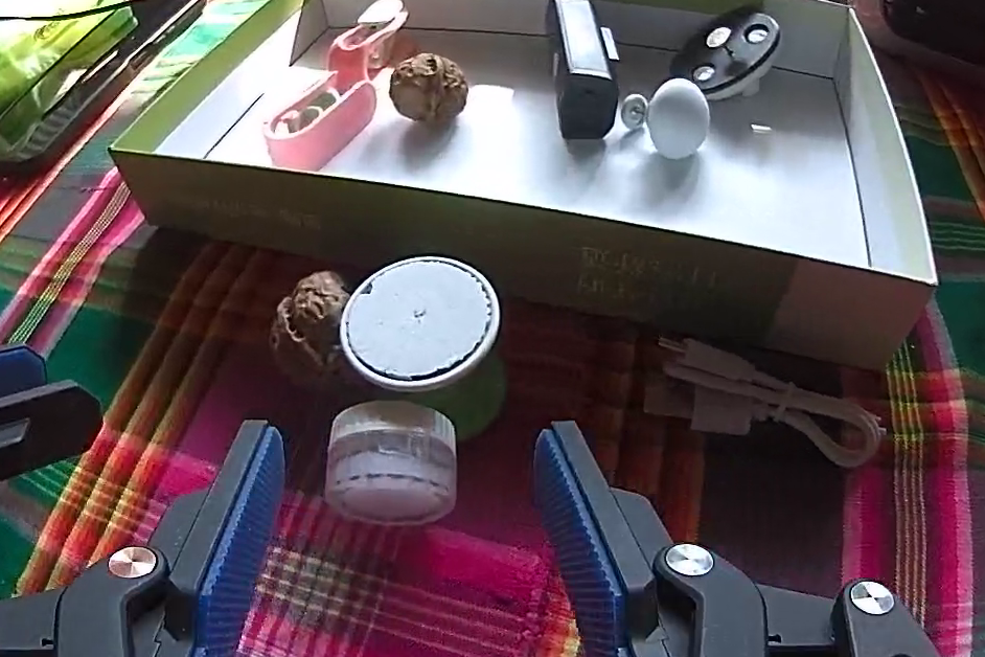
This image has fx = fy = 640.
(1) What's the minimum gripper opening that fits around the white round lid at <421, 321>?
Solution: 3.4 cm.
